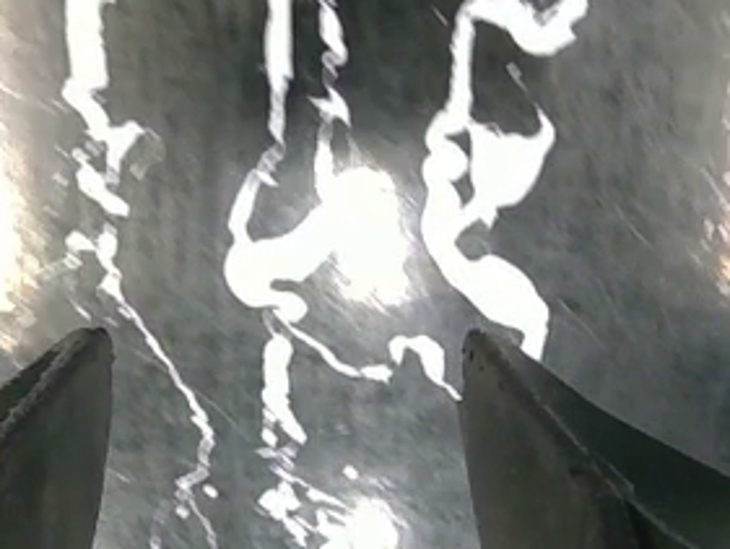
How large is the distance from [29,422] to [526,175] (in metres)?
0.119

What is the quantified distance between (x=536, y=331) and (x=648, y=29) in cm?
6.5

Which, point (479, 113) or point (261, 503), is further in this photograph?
point (261, 503)

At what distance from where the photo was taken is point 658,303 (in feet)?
0.695

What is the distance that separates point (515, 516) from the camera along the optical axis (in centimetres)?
11.6

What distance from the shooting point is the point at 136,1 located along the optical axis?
0.178m

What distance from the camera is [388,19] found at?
7.18 inches

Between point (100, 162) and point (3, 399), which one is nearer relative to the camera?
point (3, 399)

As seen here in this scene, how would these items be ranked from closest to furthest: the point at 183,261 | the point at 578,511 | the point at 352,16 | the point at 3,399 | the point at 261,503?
the point at 578,511 < the point at 3,399 < the point at 352,16 < the point at 183,261 < the point at 261,503

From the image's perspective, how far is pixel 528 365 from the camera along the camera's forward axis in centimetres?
12.8

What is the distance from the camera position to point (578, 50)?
18.7 centimetres

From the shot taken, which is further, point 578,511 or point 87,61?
point 87,61

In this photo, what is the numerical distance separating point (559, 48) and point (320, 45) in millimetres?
44

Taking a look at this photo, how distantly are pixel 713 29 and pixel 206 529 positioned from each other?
5.91 inches

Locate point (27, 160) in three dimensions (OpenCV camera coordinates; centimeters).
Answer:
(-6.5, -2.2, 19.1)

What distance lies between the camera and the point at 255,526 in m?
0.234

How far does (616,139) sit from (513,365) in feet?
0.271

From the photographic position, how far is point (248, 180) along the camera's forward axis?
0.195 metres

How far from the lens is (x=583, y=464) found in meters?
0.095

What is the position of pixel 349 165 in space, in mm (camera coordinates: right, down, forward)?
(-3, -21, 195)

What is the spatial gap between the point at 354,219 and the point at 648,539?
128 mm

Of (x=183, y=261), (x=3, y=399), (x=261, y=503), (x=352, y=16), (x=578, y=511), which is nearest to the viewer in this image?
(x=578, y=511)

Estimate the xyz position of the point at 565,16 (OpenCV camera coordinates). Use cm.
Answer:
(3.6, -4.6, 18.4)
